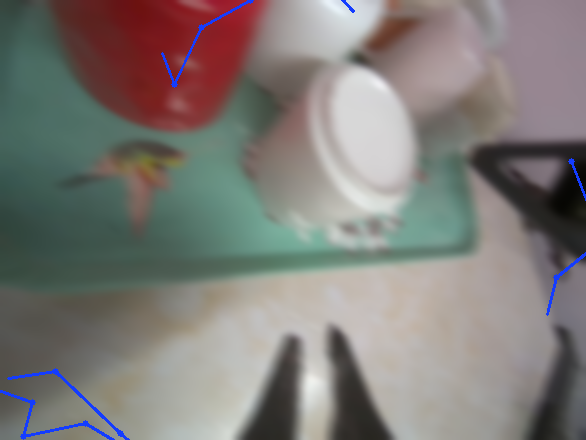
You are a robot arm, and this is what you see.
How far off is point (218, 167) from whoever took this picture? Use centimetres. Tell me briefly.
16.8 cm from the camera.
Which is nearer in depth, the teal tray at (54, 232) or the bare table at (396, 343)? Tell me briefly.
the teal tray
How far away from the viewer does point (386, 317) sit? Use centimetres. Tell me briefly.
Approximately 23.0 cm.
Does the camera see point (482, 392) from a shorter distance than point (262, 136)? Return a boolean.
False
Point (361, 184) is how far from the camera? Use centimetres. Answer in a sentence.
Its depth is about 12.0 cm.
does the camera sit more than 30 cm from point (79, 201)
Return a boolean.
False
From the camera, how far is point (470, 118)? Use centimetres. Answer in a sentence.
That's 24.0 cm.
